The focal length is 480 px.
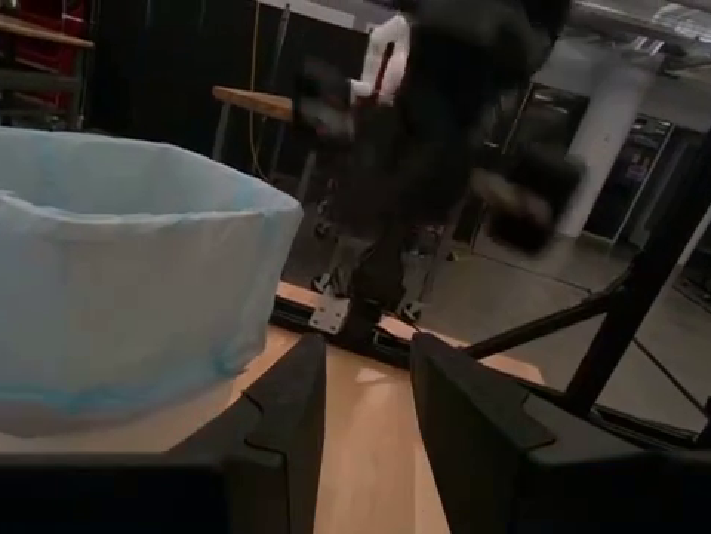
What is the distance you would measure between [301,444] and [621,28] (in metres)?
6.381

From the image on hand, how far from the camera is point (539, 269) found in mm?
4905

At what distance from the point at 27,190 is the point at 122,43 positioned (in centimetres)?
465.2

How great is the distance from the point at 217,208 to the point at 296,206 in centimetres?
9.0

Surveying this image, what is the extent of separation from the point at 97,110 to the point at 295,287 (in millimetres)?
4368

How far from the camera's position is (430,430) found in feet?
0.303

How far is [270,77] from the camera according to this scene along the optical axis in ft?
14.854

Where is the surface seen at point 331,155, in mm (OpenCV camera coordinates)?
(-17, -75, 324)

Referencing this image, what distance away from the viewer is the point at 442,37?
0.861 feet

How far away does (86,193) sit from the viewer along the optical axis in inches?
15.63

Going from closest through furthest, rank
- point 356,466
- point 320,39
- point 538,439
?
point 538,439 → point 356,466 → point 320,39

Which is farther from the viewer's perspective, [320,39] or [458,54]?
[320,39]

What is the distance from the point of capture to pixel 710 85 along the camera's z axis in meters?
5.442

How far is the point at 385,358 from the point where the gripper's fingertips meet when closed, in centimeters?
68.4

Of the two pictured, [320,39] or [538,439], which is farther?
[320,39]

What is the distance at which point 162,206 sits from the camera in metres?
0.444

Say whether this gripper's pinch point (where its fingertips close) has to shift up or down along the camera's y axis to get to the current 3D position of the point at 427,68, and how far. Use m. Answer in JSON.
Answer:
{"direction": "up", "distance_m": 0.133}

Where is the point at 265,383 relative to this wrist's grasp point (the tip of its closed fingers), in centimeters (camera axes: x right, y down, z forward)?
(-1.9, -0.1, -3.2)

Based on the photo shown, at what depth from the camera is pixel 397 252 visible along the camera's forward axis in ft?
2.344

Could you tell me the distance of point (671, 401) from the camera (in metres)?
3.035

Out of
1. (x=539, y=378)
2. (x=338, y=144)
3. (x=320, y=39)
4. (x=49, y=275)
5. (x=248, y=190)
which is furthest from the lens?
(x=320, y=39)

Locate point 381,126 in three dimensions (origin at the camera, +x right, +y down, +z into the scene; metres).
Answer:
(0.014, -0.080, 0.274)

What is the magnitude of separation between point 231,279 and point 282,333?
0.441 metres

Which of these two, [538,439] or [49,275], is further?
[49,275]

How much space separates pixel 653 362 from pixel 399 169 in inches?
143.15

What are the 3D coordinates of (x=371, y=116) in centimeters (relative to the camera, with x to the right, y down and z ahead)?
(0.9, -8.7, 28.0)

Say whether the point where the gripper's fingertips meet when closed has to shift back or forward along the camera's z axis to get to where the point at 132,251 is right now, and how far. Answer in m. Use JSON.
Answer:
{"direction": "forward", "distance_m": 0.149}
